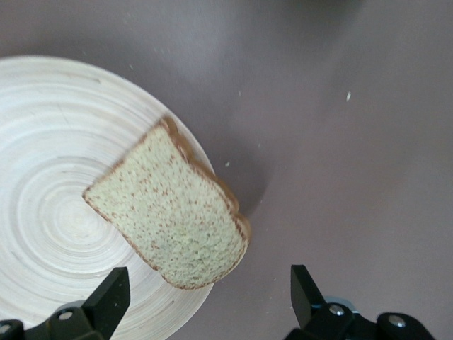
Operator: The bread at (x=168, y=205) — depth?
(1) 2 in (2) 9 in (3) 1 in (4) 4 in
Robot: 2
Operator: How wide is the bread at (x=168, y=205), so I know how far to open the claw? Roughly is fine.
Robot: 5 in
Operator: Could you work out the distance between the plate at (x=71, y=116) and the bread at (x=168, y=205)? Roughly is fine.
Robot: 5 in
